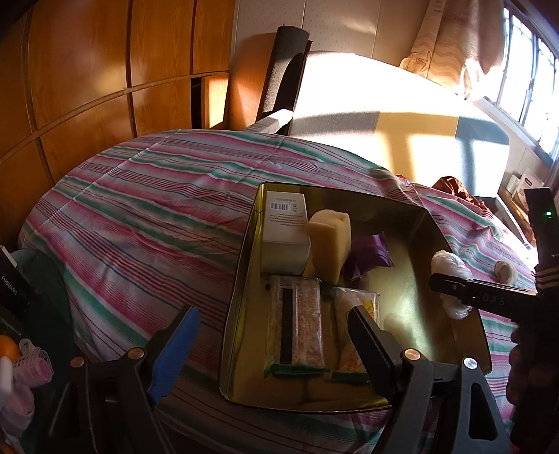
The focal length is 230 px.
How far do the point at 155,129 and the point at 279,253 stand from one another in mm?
898

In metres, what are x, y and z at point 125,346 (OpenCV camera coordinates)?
(-0.156, 0.117, 0.163)

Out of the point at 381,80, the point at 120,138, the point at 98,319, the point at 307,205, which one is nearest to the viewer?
the point at 98,319

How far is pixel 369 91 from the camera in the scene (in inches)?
31.99

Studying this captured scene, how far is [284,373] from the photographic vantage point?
0.161 m

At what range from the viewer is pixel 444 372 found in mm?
54

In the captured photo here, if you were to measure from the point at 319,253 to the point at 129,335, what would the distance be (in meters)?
0.223

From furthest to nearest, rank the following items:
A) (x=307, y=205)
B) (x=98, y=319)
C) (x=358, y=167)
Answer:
(x=358, y=167) → (x=307, y=205) → (x=98, y=319)

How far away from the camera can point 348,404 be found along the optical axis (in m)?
0.152

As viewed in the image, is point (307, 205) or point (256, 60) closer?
point (307, 205)

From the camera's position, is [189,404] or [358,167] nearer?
[189,404]

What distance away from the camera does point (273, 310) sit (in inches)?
7.88

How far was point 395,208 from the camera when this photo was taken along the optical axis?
13.08 inches

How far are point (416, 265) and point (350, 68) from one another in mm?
940

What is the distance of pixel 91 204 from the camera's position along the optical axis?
0.322m

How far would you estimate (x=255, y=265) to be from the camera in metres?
0.265

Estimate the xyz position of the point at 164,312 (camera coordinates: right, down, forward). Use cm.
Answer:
(-12.1, 8.9, 20.2)

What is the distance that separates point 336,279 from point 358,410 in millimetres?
148

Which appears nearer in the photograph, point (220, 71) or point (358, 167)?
point (358, 167)

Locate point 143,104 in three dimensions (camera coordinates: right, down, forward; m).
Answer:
(-0.527, -0.501, 0.677)

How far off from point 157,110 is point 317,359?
3.348 ft

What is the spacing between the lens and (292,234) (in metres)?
0.238

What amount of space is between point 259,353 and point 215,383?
52 millimetres
